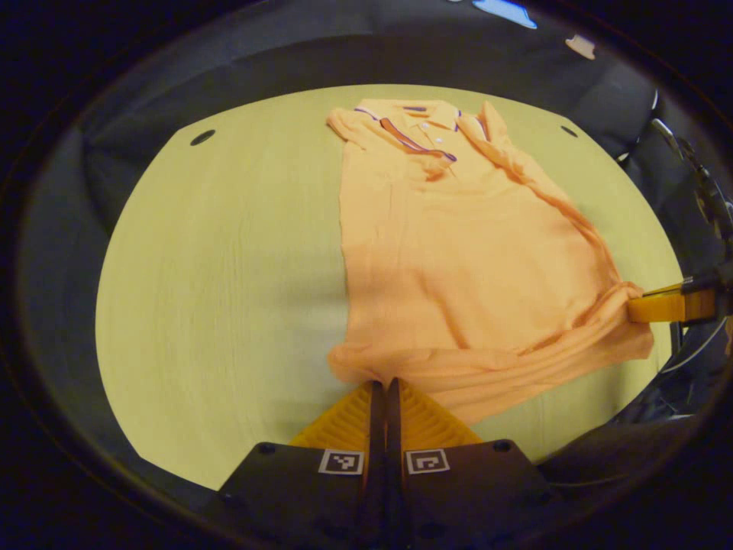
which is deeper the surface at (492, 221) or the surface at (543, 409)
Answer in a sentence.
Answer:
The surface at (492, 221) sits farther back.
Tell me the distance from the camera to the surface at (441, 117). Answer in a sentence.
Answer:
The camera is 31.8 cm from the surface at (441, 117).
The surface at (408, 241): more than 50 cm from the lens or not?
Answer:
No.
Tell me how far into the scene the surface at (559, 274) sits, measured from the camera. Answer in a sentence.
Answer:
The surface at (559, 274) sits about 19.7 cm away.
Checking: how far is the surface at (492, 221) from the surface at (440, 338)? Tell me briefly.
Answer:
approx 15.0 cm
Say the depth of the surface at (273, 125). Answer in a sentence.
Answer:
I'd estimate 33.5 cm.
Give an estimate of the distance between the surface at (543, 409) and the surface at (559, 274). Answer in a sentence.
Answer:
It's about 15.7 cm.
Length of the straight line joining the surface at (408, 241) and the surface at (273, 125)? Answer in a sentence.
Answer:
It's about 35.9 cm.
